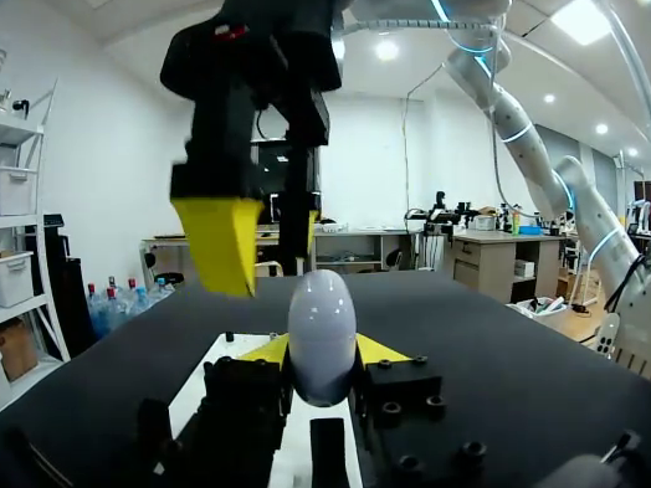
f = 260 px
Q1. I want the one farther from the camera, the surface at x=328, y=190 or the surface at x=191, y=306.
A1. the surface at x=328, y=190

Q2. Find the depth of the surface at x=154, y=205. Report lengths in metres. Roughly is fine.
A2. around 2.4 metres

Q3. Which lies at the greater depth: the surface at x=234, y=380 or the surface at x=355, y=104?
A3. the surface at x=355, y=104

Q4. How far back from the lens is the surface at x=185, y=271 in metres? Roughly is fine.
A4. around 2.7 metres

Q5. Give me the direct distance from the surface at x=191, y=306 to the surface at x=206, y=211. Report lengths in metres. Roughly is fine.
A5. around 0.5 metres

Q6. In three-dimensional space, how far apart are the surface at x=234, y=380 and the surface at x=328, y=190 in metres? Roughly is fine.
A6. around 2.8 metres

